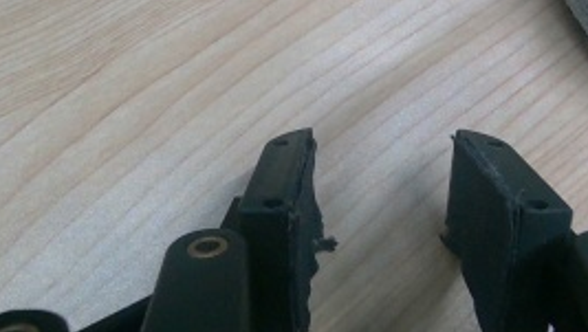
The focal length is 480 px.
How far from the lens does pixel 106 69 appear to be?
0.13m

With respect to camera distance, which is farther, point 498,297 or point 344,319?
point 344,319

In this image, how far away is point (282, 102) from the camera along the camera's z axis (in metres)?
0.12

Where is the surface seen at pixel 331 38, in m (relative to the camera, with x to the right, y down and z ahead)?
(0.011, -0.036, 0.133)

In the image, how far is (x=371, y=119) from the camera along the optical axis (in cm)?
12.1

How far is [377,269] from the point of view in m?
0.10

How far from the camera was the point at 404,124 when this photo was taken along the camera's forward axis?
120mm

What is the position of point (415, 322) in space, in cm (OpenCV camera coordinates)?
(2.6, 3.3, 10.0)

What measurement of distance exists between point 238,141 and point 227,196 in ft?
0.05

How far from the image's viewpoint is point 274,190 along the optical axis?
0.249ft

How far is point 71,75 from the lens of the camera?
133 mm

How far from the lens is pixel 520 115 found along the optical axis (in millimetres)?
118

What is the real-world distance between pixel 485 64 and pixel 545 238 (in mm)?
73

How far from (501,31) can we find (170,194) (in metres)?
0.10

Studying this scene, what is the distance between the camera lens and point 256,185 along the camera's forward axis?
7.8 cm

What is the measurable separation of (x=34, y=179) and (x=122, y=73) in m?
0.03

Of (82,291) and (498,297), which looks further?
(82,291)

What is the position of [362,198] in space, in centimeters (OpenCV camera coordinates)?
(1.6, 0.8, 11.2)

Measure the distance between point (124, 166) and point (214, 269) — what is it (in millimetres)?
64

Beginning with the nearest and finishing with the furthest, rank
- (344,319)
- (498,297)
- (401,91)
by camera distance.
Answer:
(498,297), (344,319), (401,91)

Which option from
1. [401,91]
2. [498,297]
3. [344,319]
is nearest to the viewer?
[498,297]

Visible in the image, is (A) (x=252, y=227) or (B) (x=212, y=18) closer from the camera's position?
(A) (x=252, y=227)
